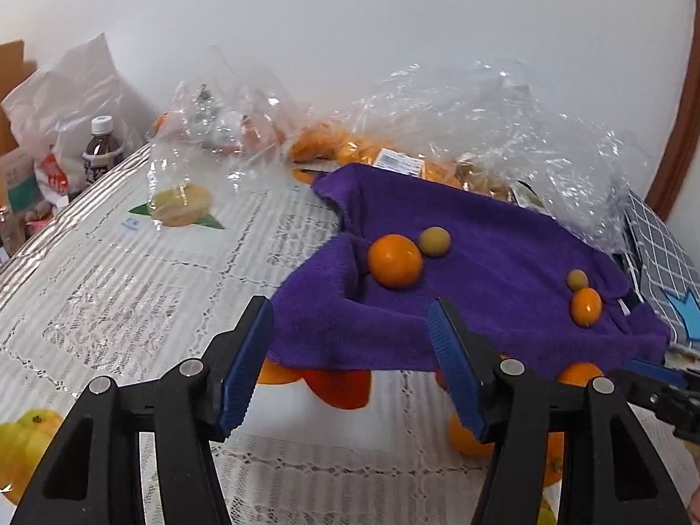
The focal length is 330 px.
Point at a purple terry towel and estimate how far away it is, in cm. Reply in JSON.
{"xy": [510, 261], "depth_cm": 31.2}
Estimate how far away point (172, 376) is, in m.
0.07
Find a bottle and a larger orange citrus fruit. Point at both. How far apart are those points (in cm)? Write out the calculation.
Bottle: pixel (105, 152), depth ≈ 31.8 cm
Larger orange citrus fruit: pixel (393, 256), depth ≈ 22.7 cm
Offset across the image ≈ 35.1 cm
Depth offset = 31.8 - 22.7 = 9.1 cm
Distance = √(offset across the image² + depth offset²) = √(35.1² + 9.1²) = 36.3 cm
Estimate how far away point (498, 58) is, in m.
0.44
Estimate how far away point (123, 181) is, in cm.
27.6
